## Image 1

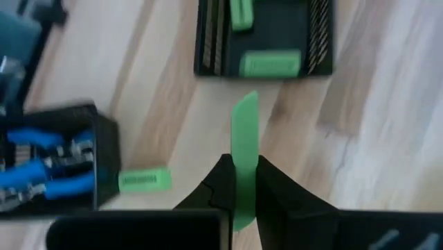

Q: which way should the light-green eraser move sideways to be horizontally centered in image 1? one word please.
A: Right.
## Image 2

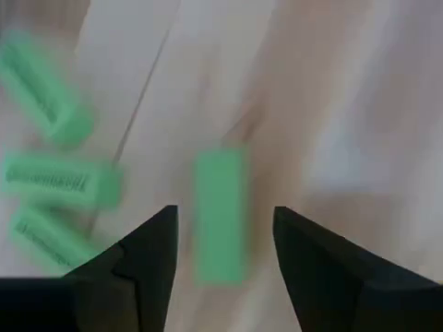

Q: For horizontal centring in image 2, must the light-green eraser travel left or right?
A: Right.
